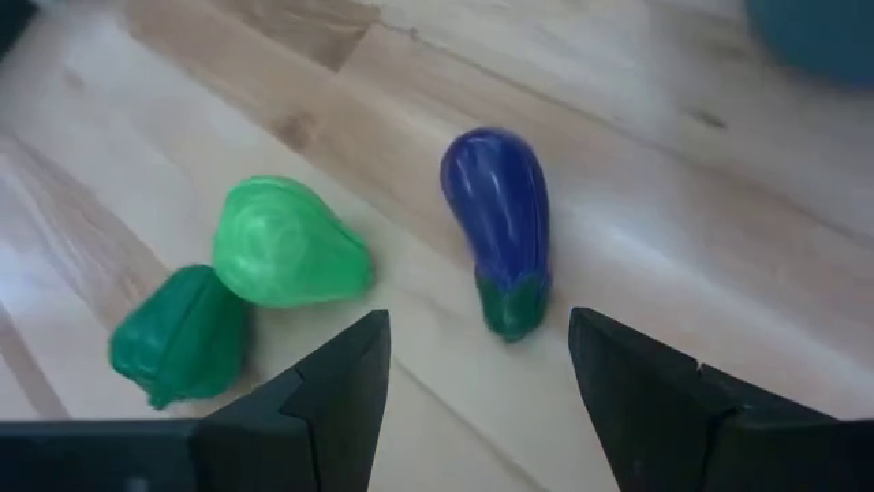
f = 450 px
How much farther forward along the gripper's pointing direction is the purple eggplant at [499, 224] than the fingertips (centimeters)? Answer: Looks like 4.0 cm.
